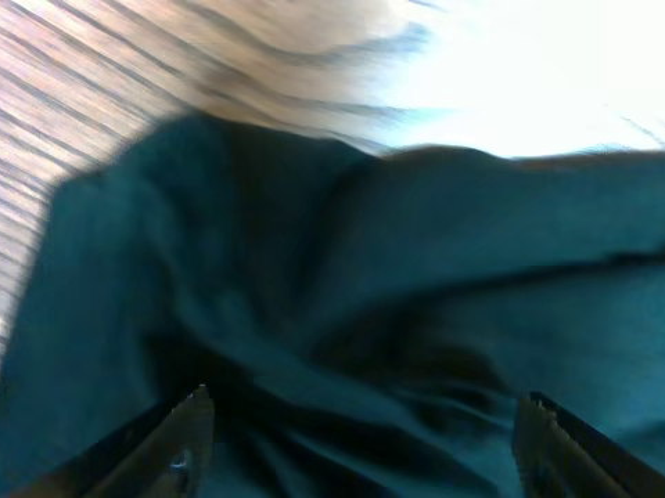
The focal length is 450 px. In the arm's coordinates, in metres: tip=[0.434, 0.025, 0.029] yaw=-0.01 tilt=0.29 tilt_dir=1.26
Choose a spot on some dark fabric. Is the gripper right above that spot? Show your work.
Dark fabric: pixel (378, 292)
Spot straight below the gripper: (353, 352)
Offset right in the image: about 0.007 m
Offset up in the image: about 0.018 m
Image right, in the arm's axes = (cos(yaw), sin(yaw)) = (cos(-0.01), sin(-0.01)) = (1.000, -0.010)
Image up, in the arm's axes = (-sin(yaw), cos(yaw)) = (0.010, 1.000)
Move = offset right * image right + offset up * image up = 0.007 * (1.000, -0.010) + 0.018 * (0.010, 1.000) = (0.007, 0.018) m
New position = tip + move = (0.434, 0.025) + (0.007, 0.018) = (0.441, 0.043) m
Distance to move = sqrt(0.007^2 + 0.018^2) = 0.019 m
Lined up (within 0.02 m)? 0.019 < 0.02, so yes
